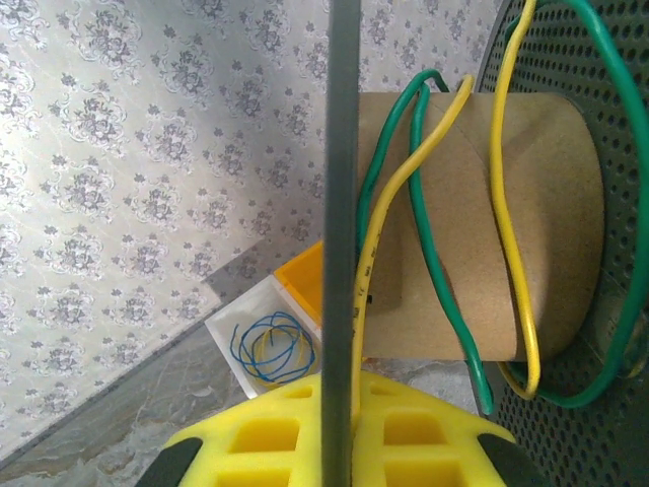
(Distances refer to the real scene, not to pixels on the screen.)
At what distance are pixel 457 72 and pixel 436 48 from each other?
8.8 cm

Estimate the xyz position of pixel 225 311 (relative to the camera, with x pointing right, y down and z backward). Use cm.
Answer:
(-15.1, 9.9, -57.9)

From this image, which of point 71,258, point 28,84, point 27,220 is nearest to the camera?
point 28,84

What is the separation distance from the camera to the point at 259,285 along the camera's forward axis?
0.601 meters

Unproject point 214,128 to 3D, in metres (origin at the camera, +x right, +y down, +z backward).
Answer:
(-0.151, -0.152, -0.522)

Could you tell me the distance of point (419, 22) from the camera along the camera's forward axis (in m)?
0.635

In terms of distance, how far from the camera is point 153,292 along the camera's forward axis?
59.6 centimetres

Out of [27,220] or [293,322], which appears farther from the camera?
[293,322]

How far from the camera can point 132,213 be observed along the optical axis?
1.687ft

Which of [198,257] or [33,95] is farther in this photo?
[198,257]

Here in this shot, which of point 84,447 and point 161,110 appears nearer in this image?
point 161,110

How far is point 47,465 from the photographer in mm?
566

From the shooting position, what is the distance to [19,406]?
55.8 cm

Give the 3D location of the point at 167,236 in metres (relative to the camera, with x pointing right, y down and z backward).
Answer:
(-0.229, -0.010, -0.562)

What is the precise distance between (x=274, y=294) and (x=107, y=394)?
0.311 m

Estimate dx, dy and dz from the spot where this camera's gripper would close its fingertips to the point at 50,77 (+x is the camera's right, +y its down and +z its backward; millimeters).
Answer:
(-279, -201, -299)

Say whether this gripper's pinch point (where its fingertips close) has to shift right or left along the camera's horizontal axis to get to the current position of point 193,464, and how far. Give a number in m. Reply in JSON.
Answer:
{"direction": "left", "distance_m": 0.021}

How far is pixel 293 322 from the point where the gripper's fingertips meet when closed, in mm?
516

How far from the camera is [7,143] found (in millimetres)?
398

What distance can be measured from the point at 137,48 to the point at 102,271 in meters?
0.287

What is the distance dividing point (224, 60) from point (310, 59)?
5.05 inches

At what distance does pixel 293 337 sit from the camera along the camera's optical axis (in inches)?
23.65

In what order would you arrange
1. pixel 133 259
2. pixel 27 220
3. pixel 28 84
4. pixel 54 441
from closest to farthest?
pixel 28 84
pixel 27 220
pixel 133 259
pixel 54 441

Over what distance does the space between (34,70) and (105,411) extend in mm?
480

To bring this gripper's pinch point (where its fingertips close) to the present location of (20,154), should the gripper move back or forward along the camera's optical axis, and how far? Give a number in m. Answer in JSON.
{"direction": "forward", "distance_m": 0.316}

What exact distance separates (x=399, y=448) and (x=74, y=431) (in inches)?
27.82

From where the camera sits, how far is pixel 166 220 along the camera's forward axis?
0.549 metres
